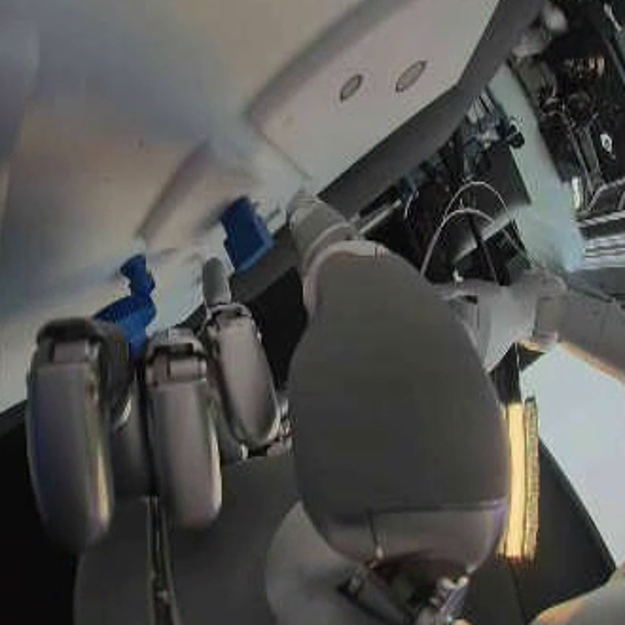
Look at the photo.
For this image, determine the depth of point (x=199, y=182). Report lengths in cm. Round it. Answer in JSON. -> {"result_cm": 9}
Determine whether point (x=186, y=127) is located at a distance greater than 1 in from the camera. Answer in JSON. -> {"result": true}
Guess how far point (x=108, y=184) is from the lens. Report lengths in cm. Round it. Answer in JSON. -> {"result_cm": 6}
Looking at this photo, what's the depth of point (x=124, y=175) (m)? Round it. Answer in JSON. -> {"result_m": 0.06}
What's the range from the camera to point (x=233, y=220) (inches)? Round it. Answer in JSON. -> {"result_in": 5}
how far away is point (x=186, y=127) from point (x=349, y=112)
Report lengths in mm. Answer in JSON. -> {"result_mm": 86}
